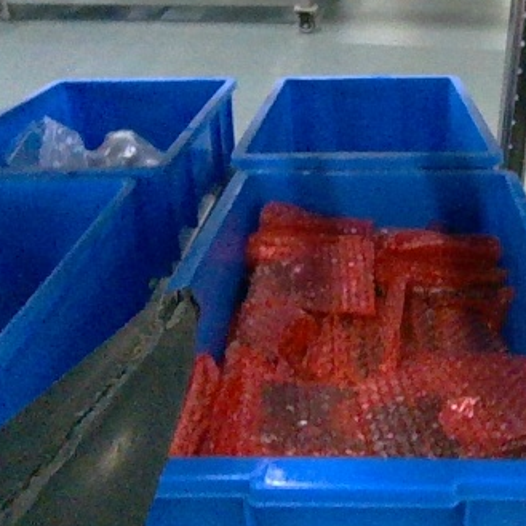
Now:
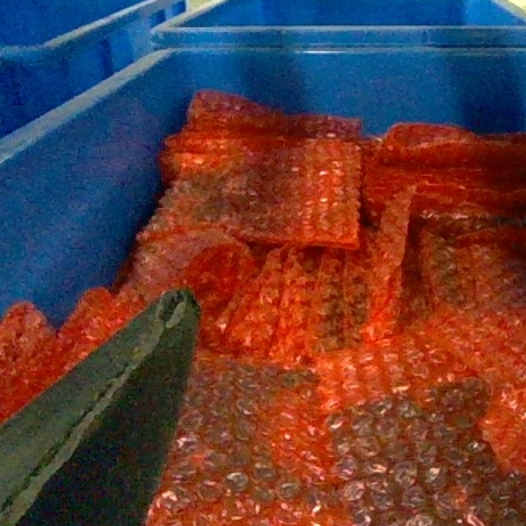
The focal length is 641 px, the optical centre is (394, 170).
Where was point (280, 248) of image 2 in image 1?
[329, 315]
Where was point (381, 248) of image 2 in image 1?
[388, 315]
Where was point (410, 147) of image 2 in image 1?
[404, 247]
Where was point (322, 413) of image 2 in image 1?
[361, 410]
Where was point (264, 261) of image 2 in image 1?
[322, 324]
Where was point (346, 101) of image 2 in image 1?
[362, 204]
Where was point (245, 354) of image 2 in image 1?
[318, 380]
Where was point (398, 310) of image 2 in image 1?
[398, 354]
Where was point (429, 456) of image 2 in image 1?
[413, 430]
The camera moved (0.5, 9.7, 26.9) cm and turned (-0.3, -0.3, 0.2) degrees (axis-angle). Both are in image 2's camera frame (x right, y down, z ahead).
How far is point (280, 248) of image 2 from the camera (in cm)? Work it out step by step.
Same point in image 1: (329, 315)
Lens distortion: small
Without the rotation = (329, 315) rotated by (0.3, 0.3, -0.2) degrees = (333, 312)
Disparity in y = 312 - 248 = 64 px
Pixels from centre = 312 - 170 = 142 px
Depth = (focal length * move down - pixels from centre * move ahead) / disparity = (641 * 9.7 - 142 * 26.9) / 64 = (6217.7 - 3819.8) / 64 = 2397.9 / 64 = 37.5 cm
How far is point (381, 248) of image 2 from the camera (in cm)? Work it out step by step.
Same point in image 1: (388, 315)
Lens distortion: small
Without the rotation = (388, 315) rotated by (0.3, 0.3, -0.2) degrees = (392, 311)
Disparity in y = 311 - 248 = 63 px
Pixels from centre = 311 - 170 = 141 px
Depth = (focal length * move down - pixels from centre * move ahead) / disparity = (641 * 9.7 - 141 * 26.9) / 63 = (6217.7 - 3792.9) / 63 = 2424.8 / 63 = 38.5 cm
